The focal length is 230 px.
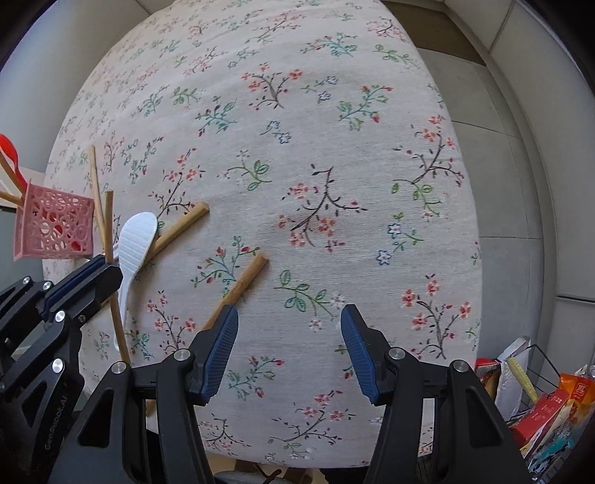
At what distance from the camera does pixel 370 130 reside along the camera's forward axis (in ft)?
0.446

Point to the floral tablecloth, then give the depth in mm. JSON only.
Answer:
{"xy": [297, 148], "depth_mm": 147}

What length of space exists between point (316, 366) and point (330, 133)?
16.1cm

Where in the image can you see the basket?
(55,227)

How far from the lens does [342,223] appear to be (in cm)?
14.0

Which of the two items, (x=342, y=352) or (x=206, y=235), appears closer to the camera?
(x=342, y=352)

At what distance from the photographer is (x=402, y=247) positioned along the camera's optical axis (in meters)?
0.132

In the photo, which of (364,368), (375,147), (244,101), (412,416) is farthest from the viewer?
(244,101)

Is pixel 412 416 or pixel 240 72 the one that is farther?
pixel 240 72

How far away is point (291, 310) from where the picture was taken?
0.146 m

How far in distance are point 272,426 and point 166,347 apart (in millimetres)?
114

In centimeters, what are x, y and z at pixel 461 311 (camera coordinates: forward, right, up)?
(12.0, 11.7, -4.1)

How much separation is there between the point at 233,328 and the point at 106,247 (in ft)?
0.297

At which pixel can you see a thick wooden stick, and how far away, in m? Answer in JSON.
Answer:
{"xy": [242, 284], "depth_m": 0.151}

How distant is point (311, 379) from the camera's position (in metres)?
0.142

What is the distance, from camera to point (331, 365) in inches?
5.51

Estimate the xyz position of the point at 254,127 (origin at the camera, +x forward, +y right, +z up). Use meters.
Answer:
(0.155, -0.027, 0.095)

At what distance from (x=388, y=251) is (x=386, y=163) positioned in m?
0.059

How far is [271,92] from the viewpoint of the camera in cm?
15.3

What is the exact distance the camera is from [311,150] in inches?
5.72
